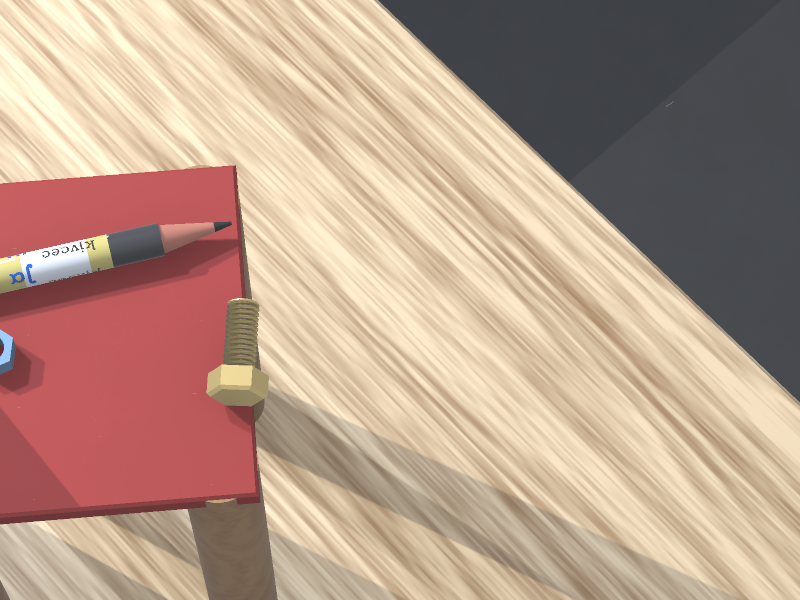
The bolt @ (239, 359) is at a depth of 69.6 cm.
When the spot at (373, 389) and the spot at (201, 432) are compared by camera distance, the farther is the spot at (373, 389).
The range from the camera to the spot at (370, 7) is 96.2 cm.
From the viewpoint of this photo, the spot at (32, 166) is 93.3 cm away.
